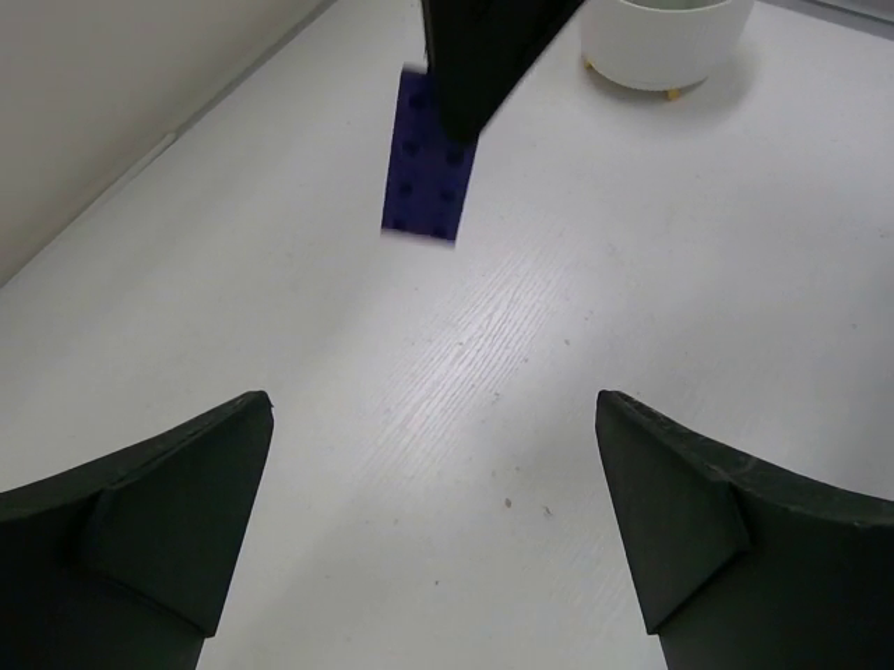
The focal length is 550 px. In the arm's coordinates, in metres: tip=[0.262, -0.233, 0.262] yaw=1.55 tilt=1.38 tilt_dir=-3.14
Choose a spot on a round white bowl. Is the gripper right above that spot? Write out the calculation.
Round white bowl: pixel (640, 48)
Spot straight below the gripper: (489, 538)
Offset right in the picture ≈ 0.148 m
Offset up in the picture ≈ 0.383 m
Picture right, in the arm's axes = (cos(yaw), sin(yaw)) = (cos(1.55), sin(1.55)) = (0.021, 1.000)
Picture up, in the arm's axes = (-sin(yaw), cos(yaw)) = (-1.000, 0.021)
Move = offset right × picture right + offset up × picture up = 0.148 × (0.021, 1.000) + 0.383 × (-1.000, 0.021) = (-0.380, 0.156) m
Target = tip + move = (0.262, -0.233) + (-0.380, 0.156) = (-0.118, -0.077) m
Length of the move = √((-0.380)² + 0.156²) = 0.411 m
Lined up (within 0.02 m)? 0.411 ≥ 0.02, so no
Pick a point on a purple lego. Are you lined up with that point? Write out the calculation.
Purple lego: pixel (429, 168)
Spot straight below the gripper: (489, 538)
Offset right in the picture ≈ -0.005 m
Offset up in the picture ≈ 0.106 m
Picture right, in the arm's axes = (cos(yaw), sin(yaw)) = (cos(1.55), sin(1.55)) = (0.021, 1.000)
Picture up, in the arm's axes = (-sin(yaw), cos(yaw)) = (-1.000, 0.021)
Move = offset right × picture right + offset up × picture up = -0.005 × (0.021, 1.000) + 0.106 × (-1.000, 0.021) = (-0.106, -0.003) m
Target = tip + move = (0.262, -0.233) + (-0.106, -0.003) = (0.156, -0.236) m
Length of the move = √((-0.106)² + (-0.003)²) = 0.106 m
Lined up (within 0.02 m)? 0.106 ≥ 0.02, so no
